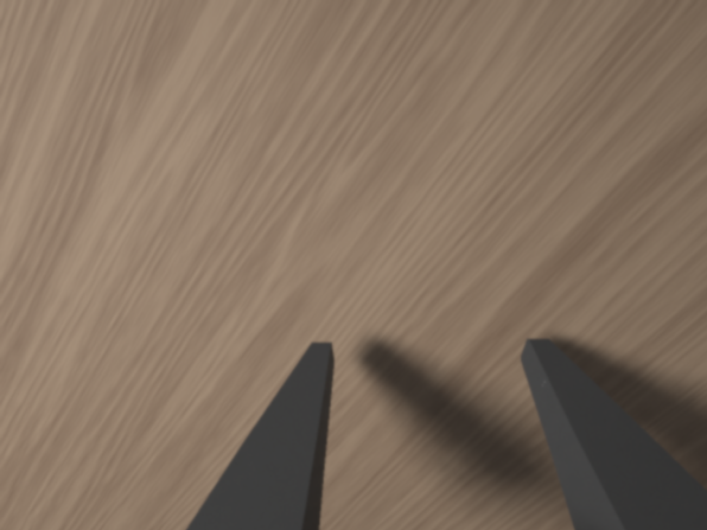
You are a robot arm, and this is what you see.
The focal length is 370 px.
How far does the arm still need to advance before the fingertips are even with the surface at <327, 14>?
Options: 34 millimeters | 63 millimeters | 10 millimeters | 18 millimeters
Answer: 63 millimeters
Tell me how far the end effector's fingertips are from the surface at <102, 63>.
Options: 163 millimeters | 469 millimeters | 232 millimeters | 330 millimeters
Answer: 163 millimeters
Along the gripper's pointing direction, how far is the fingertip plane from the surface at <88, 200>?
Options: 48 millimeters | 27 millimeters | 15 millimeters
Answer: 48 millimeters
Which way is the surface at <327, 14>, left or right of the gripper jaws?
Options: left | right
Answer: left
